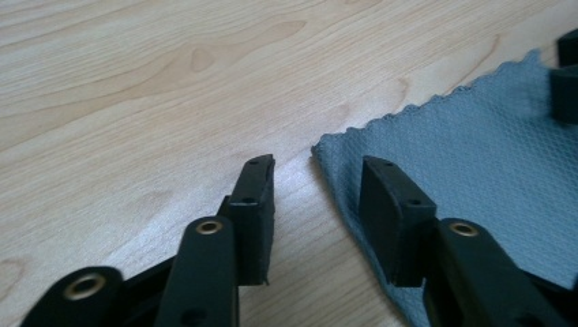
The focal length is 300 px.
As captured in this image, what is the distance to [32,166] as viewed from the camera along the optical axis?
0.116 m

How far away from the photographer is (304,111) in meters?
0.131

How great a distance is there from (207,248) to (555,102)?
15.3 cm

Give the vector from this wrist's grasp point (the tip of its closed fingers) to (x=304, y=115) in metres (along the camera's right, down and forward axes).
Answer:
(-0.003, -0.029, 0.017)

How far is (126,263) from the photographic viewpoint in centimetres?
10.1

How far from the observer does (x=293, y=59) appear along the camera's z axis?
5.72 inches

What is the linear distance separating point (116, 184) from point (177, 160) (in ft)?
0.080

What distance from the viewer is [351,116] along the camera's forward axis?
0.131m

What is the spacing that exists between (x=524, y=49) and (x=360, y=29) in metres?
0.085

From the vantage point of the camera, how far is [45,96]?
5.18 inches

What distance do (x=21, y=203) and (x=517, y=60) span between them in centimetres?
22.9

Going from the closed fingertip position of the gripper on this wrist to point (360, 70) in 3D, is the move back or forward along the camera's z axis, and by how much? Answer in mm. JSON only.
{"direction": "forward", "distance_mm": 30}

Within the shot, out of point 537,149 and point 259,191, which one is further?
point 537,149

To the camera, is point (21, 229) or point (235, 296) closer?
point (235, 296)

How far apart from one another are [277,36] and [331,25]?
3.0 centimetres

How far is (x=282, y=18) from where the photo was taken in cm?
15.8

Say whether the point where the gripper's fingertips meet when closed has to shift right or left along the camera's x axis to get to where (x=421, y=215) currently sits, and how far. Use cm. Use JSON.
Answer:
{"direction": "right", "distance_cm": 2.2}

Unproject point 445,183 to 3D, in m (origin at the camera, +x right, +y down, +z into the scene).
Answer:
(0.054, 0.007, 0.101)

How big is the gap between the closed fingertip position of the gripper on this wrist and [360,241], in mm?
27

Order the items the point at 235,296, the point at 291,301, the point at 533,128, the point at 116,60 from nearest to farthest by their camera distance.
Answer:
the point at 235,296 → the point at 291,301 → the point at 533,128 → the point at 116,60

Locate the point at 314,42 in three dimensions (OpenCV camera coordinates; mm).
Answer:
(13, -62, 150)

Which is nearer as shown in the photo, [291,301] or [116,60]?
[291,301]

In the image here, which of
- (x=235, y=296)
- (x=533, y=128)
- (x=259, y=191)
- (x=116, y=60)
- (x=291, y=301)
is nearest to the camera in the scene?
(x=235, y=296)

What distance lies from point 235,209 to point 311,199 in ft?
0.158

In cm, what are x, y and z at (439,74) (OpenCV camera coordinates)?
(7.3, -4.4, 14.3)

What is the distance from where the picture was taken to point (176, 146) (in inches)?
4.80

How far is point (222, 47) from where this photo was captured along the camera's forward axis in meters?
0.148
